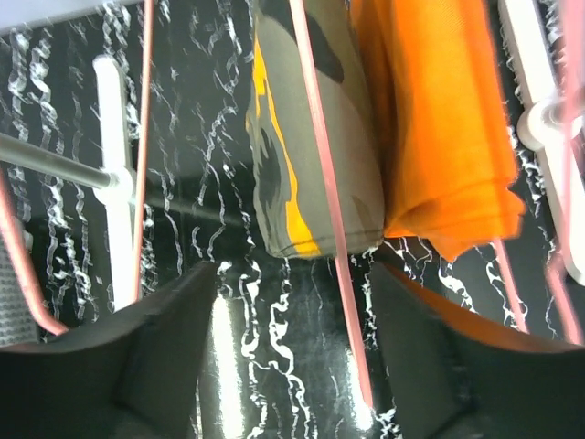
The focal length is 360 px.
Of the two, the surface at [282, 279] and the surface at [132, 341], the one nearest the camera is the surface at [132, 341].
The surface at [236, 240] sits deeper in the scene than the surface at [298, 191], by 24.8 cm.
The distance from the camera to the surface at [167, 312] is 9.2 cm.
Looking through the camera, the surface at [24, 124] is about 53.9 cm away.
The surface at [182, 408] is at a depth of 10.3 cm.
